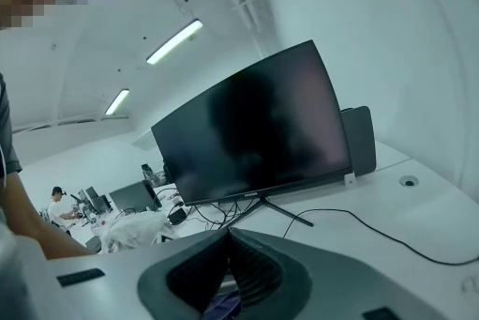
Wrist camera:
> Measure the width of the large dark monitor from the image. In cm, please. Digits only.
37.4
